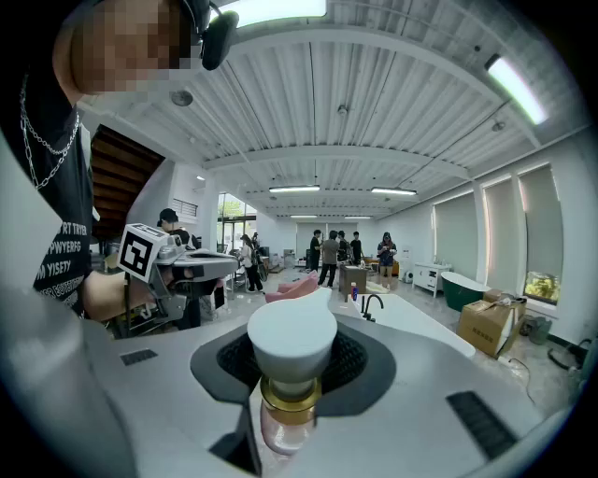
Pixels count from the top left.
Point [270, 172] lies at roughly 2.97m from the camera.
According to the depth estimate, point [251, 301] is 2.94m from the camera.
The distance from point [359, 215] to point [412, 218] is 2.05m.
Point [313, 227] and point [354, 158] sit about 4.11m from each other.
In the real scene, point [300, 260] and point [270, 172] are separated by 4.04m, point to point.
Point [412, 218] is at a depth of 4.23m.
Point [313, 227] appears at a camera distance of 6.05m.
